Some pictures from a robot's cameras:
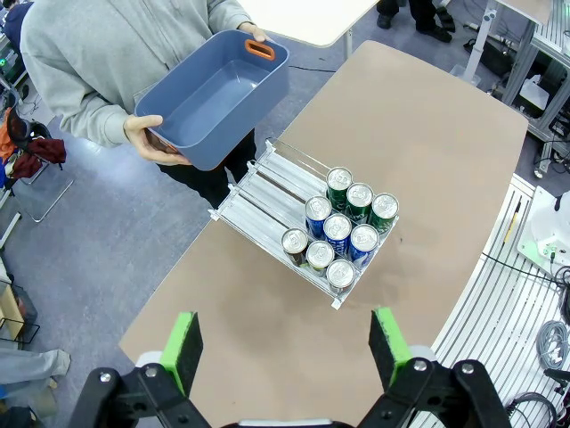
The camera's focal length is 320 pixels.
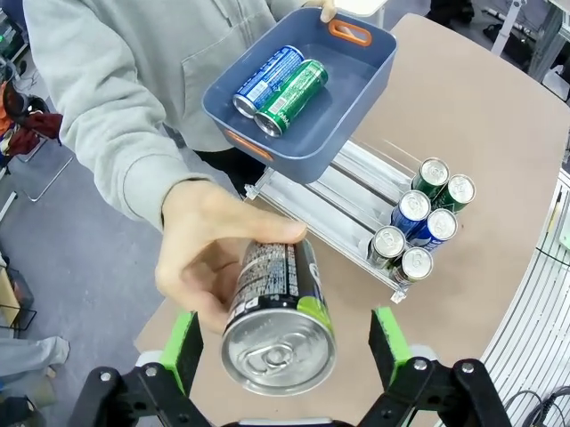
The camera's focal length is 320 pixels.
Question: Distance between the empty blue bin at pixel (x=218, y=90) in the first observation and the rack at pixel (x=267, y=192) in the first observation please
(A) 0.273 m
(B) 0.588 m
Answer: A

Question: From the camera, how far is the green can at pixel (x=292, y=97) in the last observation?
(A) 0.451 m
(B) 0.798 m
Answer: A

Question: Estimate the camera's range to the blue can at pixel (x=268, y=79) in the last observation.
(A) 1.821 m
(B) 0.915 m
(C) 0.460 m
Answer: C

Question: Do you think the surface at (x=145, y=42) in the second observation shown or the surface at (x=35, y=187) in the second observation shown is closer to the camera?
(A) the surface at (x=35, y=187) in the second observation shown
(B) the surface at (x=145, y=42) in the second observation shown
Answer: B

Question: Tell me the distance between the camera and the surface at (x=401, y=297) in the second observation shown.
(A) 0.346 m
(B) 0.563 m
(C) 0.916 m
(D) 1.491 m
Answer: B

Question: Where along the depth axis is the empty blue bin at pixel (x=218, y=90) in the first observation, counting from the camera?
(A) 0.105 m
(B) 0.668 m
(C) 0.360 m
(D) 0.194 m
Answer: B

